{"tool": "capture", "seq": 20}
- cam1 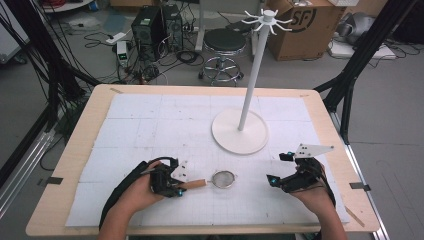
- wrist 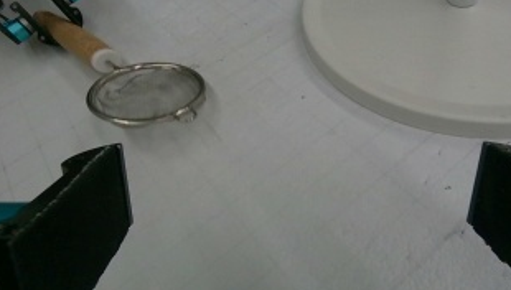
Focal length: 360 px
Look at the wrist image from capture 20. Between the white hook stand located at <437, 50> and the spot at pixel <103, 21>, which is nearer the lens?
The white hook stand located at <437, 50>.
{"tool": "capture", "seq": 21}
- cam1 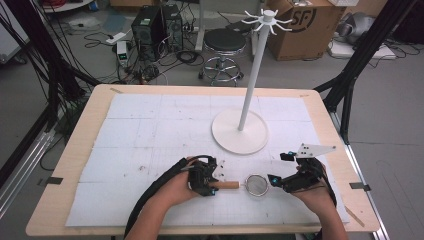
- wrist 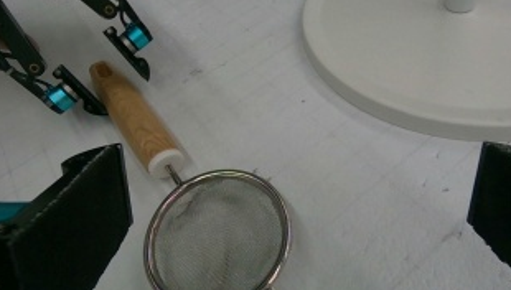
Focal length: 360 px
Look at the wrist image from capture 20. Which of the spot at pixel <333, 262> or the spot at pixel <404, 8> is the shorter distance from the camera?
The spot at pixel <333, 262>.
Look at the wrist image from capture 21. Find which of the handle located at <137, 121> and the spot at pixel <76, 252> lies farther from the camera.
The handle located at <137, 121>.
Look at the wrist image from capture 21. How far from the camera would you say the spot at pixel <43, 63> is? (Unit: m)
0.213 meters.
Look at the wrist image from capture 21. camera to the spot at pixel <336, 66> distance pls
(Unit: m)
0.220 meters.
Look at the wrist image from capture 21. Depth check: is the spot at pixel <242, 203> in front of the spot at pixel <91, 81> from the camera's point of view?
Yes.
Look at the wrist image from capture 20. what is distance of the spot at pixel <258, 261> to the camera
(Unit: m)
0.164 meters.
